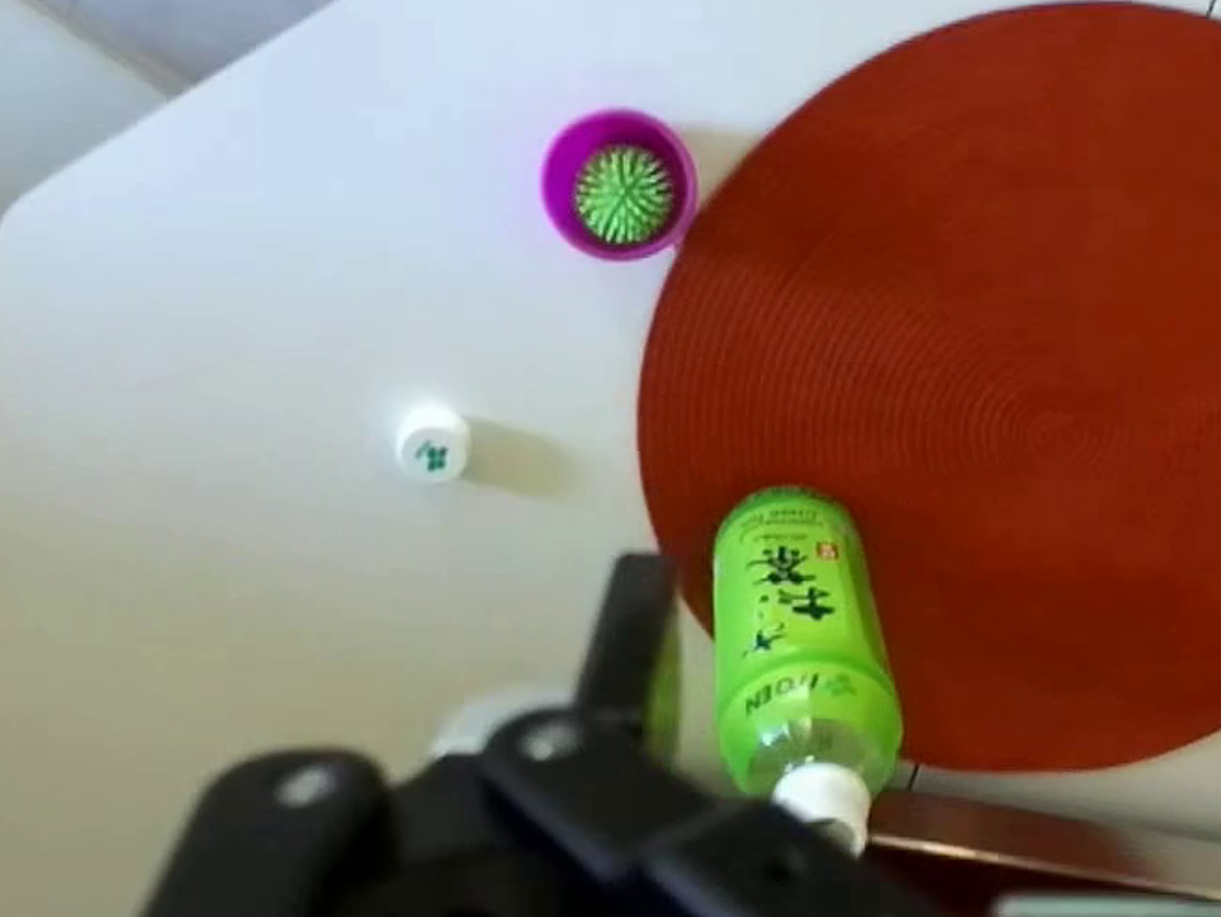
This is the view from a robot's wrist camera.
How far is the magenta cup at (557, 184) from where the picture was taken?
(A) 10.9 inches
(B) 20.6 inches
B
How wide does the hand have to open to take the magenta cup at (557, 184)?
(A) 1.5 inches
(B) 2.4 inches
B
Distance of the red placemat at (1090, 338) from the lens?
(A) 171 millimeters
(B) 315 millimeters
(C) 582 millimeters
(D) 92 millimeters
C
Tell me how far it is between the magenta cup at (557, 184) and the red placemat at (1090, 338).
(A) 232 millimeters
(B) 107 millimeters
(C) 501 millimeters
A
